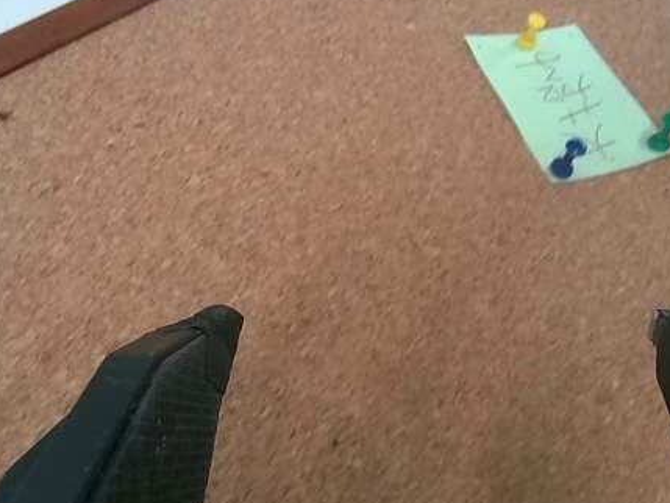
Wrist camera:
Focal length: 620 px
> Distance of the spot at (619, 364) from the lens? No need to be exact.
6 in
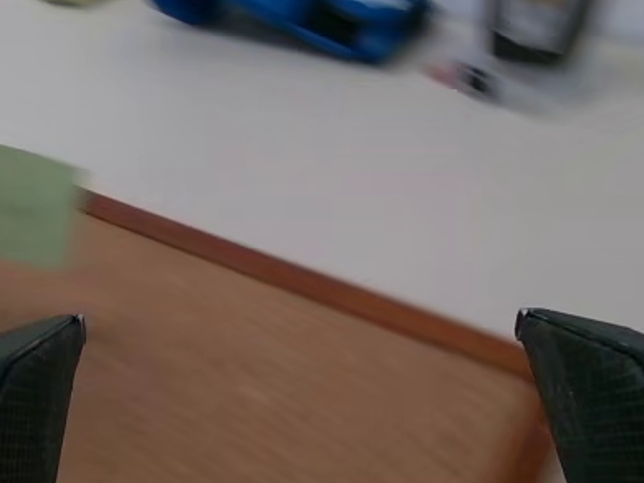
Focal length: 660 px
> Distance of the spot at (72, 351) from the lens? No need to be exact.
4 in
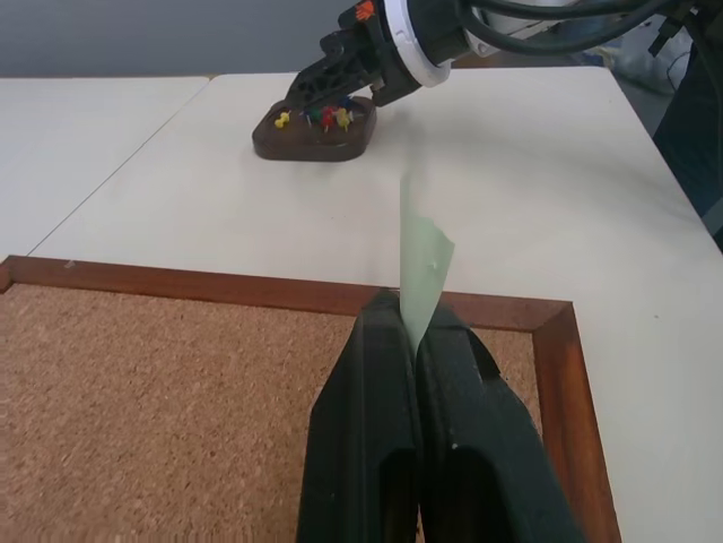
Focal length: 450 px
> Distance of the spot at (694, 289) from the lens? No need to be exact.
9 in
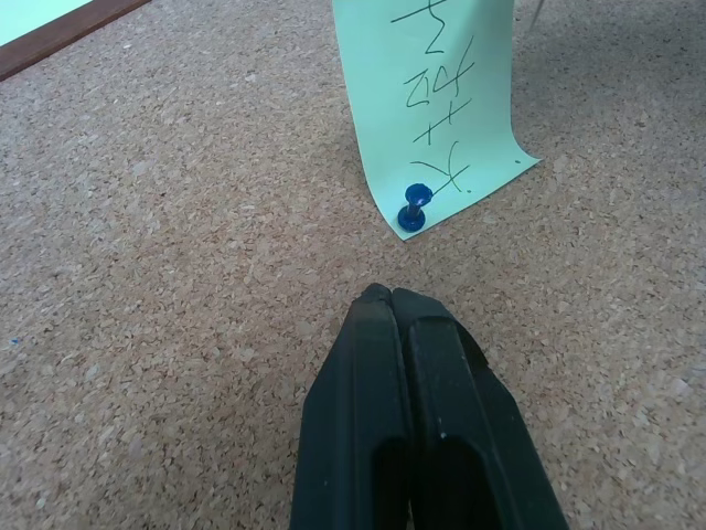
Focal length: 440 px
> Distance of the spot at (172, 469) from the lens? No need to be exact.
3 in
